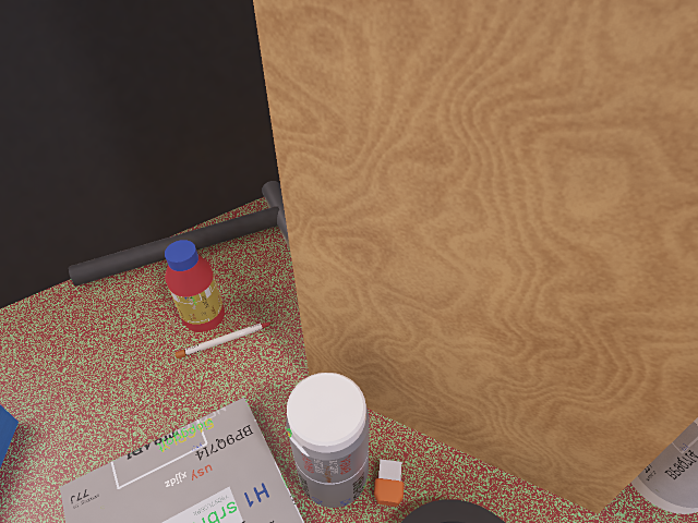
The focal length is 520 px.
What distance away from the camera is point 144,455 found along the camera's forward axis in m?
0.45

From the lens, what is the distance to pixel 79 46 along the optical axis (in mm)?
583

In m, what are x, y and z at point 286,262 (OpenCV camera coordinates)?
(-0.076, 0.001, 0.626)

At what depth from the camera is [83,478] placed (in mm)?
436

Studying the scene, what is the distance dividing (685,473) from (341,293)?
281mm

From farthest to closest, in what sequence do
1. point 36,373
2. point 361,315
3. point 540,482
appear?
point 36,373, point 540,482, point 361,315

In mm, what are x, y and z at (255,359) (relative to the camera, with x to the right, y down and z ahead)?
(-97, 101, 534)

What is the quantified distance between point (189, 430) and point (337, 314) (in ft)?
0.61

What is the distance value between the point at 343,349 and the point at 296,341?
0.392 feet

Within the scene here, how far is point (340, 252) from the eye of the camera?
352mm

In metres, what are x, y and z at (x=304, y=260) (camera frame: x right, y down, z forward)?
(-0.032, 0.000, 0.378)

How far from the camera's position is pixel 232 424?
18.45 inches

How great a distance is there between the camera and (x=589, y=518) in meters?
0.43

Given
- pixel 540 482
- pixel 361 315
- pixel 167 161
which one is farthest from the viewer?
pixel 167 161

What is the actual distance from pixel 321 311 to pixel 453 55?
239 millimetres

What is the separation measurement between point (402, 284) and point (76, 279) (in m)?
0.43

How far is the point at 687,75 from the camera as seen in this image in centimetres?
19.2

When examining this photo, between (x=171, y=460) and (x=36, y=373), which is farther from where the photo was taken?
(x=36, y=373)

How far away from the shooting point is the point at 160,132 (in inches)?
27.75

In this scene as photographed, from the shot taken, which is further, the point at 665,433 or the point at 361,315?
the point at 361,315

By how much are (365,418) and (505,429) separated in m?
0.12

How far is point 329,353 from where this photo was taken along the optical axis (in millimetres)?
457

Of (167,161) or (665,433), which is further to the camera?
(167,161)
